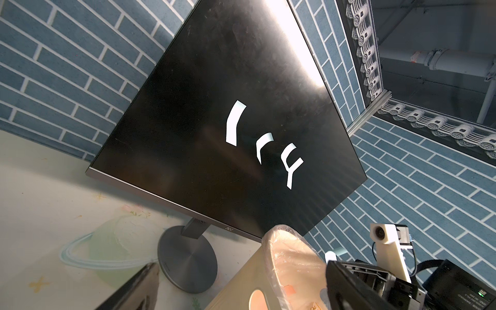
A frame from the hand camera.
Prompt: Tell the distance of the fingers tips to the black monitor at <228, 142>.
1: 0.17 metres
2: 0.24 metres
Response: 2: 0.24 metres

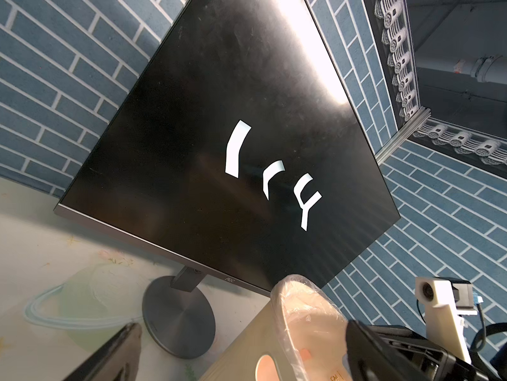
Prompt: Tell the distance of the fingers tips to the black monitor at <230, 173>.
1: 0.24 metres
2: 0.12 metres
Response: 1: 0.24 metres

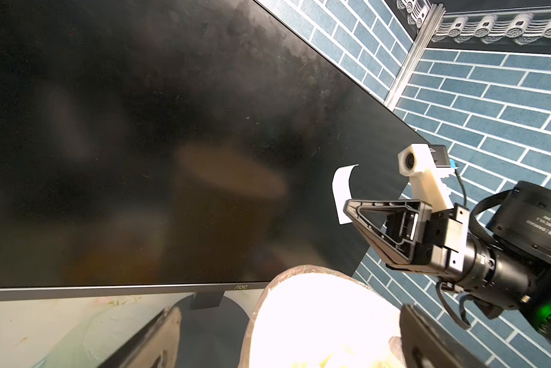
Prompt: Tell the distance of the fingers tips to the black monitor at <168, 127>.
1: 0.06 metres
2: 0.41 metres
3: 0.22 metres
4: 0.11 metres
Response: 3: 0.22 metres

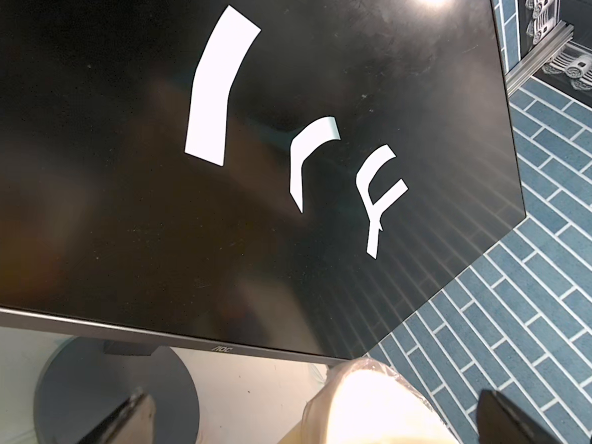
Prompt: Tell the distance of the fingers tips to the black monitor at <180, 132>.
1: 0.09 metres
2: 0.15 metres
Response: 2: 0.15 metres

